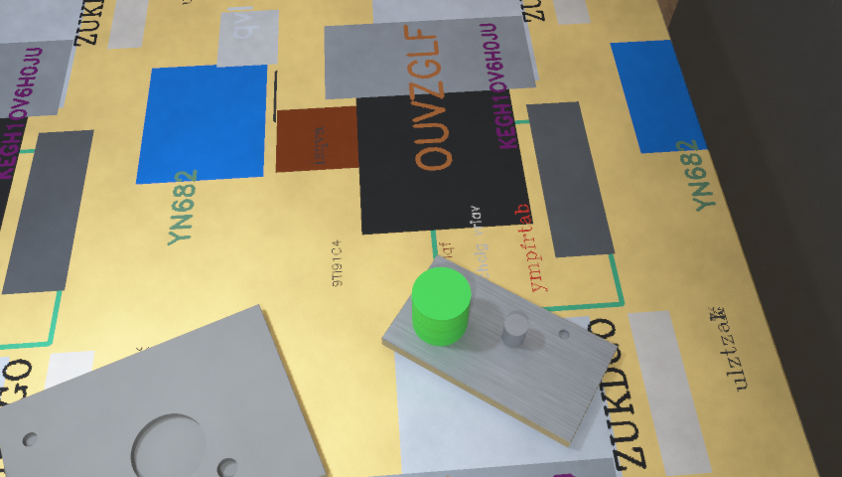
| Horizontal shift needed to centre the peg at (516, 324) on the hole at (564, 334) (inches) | 1.3 |
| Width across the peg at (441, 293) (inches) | 1.4 |
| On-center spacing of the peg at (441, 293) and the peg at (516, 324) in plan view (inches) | 1.8 |
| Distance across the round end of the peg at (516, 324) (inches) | 0.6 |
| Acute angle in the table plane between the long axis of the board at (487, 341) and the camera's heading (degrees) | 60 |
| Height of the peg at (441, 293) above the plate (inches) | 1.5 |
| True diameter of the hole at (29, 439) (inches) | 0.3 |
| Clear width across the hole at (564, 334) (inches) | 0.3 |
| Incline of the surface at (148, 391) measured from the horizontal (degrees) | 0 |
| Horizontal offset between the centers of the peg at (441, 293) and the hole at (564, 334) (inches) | 3.1 |
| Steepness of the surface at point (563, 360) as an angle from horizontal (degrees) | 0 |
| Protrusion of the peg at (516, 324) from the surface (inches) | 0.7 |
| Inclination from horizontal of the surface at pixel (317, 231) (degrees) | 0 |
